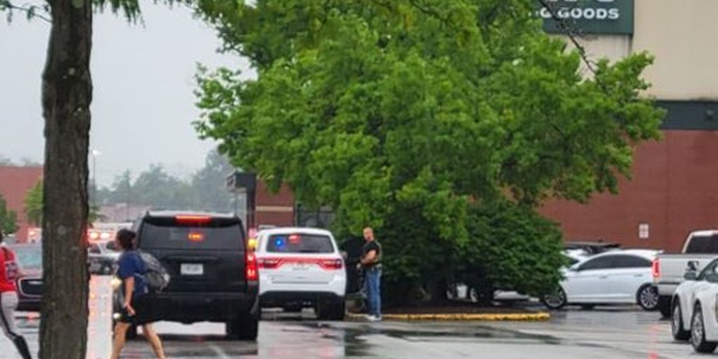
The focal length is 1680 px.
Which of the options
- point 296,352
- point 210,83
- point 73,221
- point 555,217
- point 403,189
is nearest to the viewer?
point 73,221

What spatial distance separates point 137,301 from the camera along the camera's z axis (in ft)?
61.5

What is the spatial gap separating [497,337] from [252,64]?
63.1 ft

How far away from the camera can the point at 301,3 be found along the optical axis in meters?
10.4

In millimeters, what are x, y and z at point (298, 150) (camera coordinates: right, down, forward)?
(-1323, -639, 36611)

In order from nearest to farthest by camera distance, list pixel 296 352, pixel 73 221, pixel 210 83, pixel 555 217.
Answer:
pixel 73 221 < pixel 296 352 < pixel 210 83 < pixel 555 217

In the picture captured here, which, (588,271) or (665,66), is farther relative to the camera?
(665,66)

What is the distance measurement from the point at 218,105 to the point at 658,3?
27.8 m

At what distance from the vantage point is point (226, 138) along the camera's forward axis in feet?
138

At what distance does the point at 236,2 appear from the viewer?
32.4 ft

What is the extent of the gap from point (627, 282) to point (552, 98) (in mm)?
8162

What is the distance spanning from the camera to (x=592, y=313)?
3983 cm

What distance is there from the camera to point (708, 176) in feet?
191

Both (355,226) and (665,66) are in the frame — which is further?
(665,66)

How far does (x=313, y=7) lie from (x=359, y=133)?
25626 millimetres

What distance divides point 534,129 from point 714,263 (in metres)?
11.1

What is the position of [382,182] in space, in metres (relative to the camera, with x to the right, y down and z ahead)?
(0.48, 0.06, 34.90)

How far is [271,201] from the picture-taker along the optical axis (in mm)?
61869

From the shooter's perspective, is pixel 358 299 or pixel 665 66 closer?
pixel 358 299

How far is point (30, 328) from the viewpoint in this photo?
27171mm

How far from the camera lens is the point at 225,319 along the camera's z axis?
24.0 meters

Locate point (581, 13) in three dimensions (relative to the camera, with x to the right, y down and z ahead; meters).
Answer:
(8.21, -6.13, 61.82)

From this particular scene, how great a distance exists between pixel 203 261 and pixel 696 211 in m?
37.0
